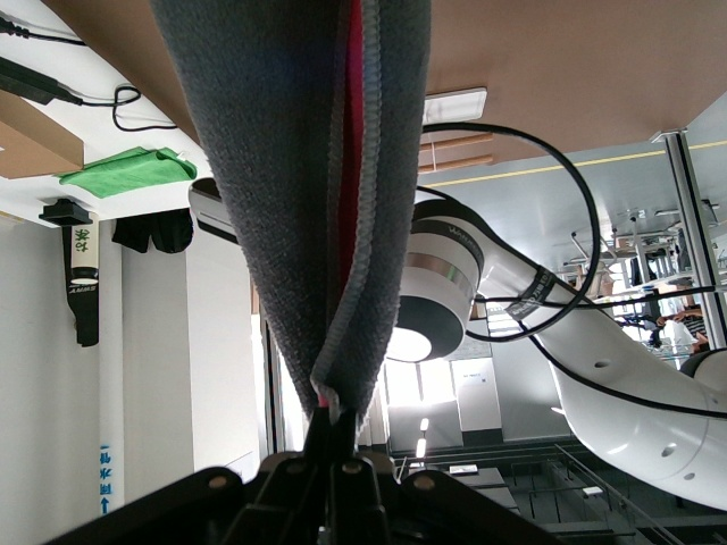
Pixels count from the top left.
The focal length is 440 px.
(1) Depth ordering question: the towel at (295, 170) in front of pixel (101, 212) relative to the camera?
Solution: Yep
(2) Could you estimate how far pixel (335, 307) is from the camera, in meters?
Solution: Its depth is about 0.156m.
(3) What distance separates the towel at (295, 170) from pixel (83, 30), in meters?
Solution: It comes to 0.703m.
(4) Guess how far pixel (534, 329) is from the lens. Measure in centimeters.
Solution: That's 46.3cm.
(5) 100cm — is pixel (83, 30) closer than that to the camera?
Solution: Yep
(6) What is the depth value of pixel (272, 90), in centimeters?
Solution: That's 14.0cm.
